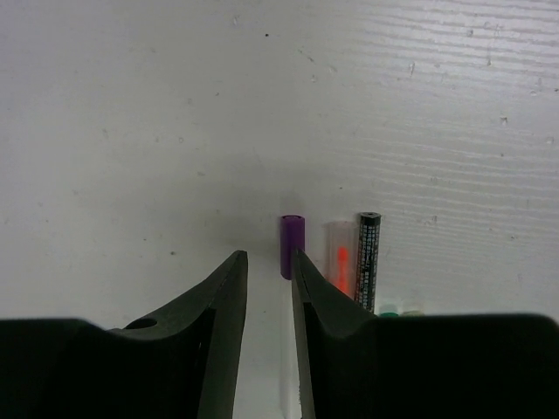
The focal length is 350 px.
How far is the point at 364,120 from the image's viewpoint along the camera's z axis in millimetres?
157

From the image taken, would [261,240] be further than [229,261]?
Yes

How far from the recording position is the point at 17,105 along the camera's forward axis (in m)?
0.19

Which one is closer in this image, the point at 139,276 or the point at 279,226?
the point at 279,226

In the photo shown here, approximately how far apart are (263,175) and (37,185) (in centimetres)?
13.6

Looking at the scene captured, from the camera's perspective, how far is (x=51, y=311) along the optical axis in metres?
0.22

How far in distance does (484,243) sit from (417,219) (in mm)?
32

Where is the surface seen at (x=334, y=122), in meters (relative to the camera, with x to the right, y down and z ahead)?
(0.025, -0.041, 0.160)

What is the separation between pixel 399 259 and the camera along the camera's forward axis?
0.556 ft

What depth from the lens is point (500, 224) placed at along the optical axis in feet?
0.51

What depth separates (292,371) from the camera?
0.20 meters

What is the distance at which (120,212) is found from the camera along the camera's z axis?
0.19 m

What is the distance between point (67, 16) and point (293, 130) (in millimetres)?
128

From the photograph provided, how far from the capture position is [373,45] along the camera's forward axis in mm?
149

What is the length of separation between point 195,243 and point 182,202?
0.077ft

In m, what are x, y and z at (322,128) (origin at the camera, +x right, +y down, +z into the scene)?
(0.019, -0.039, 0.161)

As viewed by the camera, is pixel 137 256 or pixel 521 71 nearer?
pixel 521 71

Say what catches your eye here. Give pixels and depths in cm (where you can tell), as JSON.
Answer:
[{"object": "orange core", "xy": [341, 259], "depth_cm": 16.9}, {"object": "purple-capped pen", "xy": [292, 246]}, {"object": "dark pen", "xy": [366, 261], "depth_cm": 16.4}]
